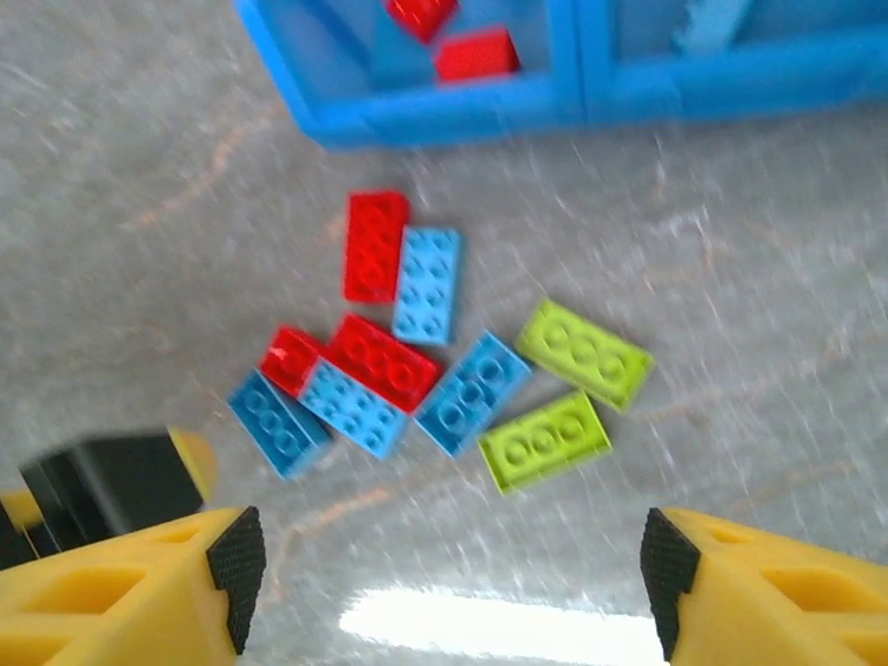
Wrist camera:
how far is the lime green lego at x=605, y=366 off the gripper centerline, left or right, in metres? No need to be exact. Just the number. Use signs: + is right.
0.08

Are the gripper and the red lego at x=362, y=350 aligned to within 0.039 m? Write 1 for yes and 0 for no.
0

What distance lies between the studded light blue brick at x=476, y=389 and the tips of the gripper, in metres? No need to be exact. Just the number.
0.20

